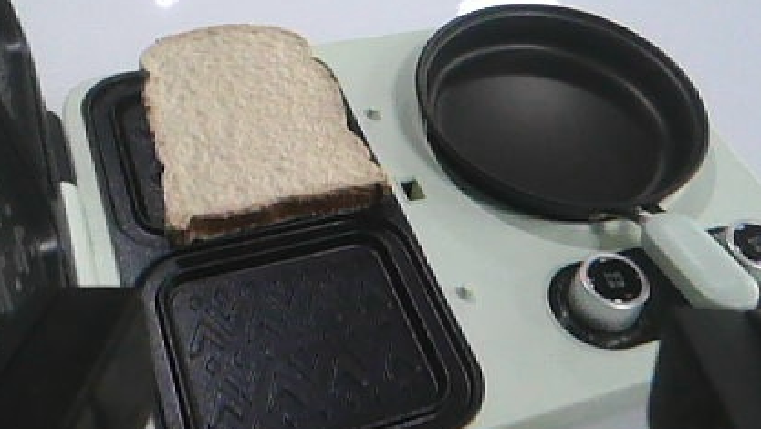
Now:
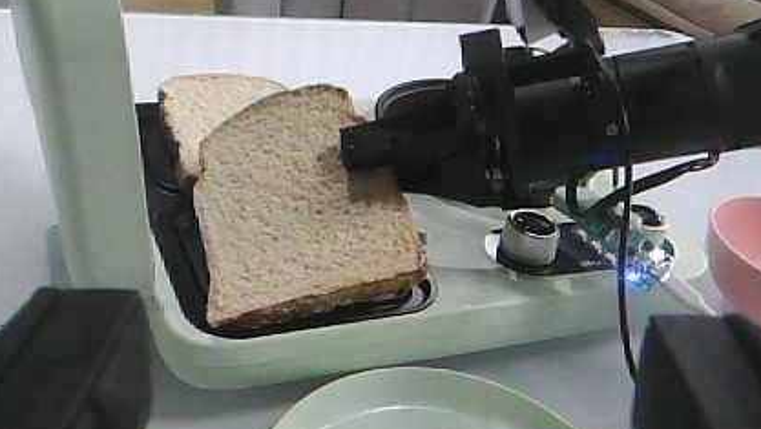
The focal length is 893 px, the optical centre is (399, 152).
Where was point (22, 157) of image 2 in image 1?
out of view
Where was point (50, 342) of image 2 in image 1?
on the gripper
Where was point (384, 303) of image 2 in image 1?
[418, 415]
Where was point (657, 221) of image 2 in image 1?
out of view
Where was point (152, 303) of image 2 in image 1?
out of view
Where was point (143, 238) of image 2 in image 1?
out of view
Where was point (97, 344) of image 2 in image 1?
on the gripper
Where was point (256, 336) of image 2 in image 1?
out of view
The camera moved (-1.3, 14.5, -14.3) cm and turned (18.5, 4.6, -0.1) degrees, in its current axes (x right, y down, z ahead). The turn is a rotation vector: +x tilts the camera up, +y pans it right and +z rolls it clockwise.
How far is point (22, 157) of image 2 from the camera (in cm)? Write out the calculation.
Same point in image 1: out of view, so can't triangulate
Depth ~ 63.4 cm
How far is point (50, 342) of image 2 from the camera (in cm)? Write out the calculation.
Same point in image 1: it moves with the camera, so can't triangulate
Depth ~ 9.3 cm
